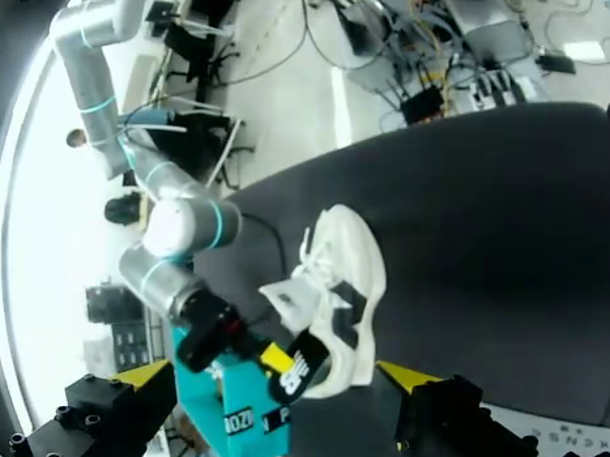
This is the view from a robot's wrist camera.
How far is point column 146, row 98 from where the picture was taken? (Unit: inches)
115.5 in.

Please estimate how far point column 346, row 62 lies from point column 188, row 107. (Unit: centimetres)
263.8 cm.

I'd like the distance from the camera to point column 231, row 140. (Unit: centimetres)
250.7 cm.

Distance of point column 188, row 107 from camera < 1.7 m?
No.

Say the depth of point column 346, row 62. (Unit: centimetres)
101.2 cm.

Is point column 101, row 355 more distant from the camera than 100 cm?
Yes.

